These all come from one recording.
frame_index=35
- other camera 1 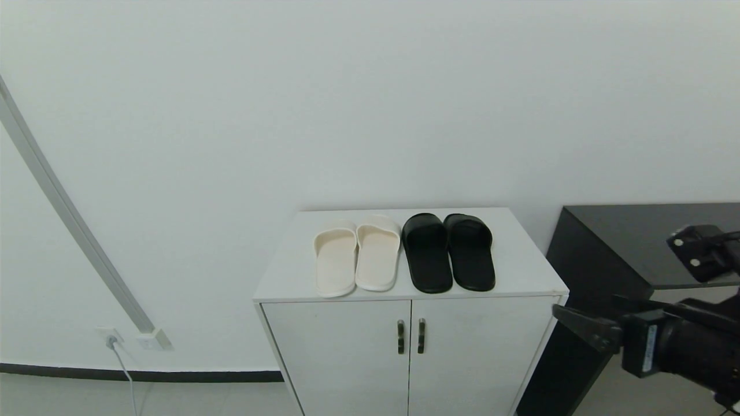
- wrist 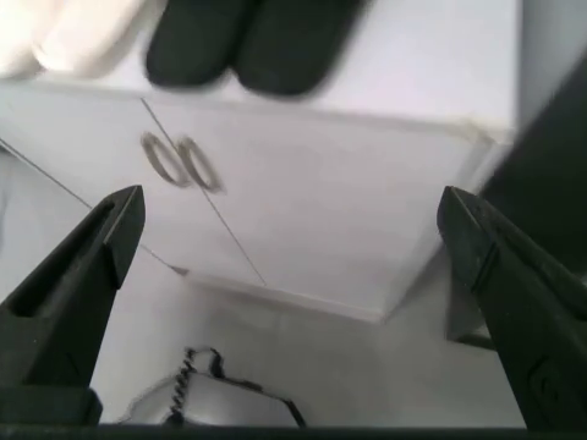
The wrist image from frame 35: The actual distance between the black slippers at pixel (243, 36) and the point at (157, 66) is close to 9 centimeters.
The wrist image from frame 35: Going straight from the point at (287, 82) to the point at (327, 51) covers 5 centimeters.
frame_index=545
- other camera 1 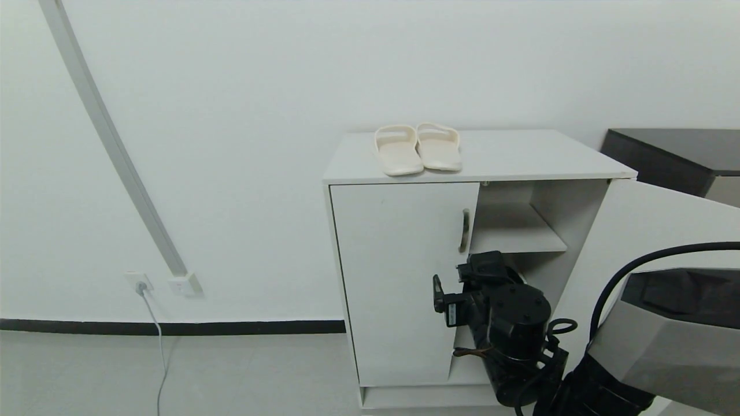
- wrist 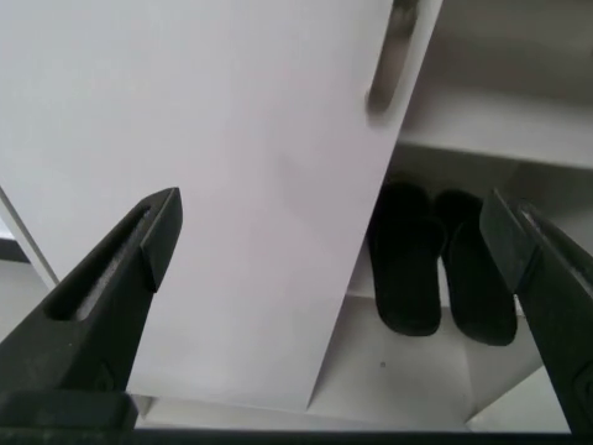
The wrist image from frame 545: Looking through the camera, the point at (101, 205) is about 33 centimeters away.
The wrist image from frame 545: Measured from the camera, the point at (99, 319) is 8 centimeters away.
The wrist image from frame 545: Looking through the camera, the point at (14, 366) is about 7 centimeters away.
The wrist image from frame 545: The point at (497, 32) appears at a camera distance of 39 centimeters.
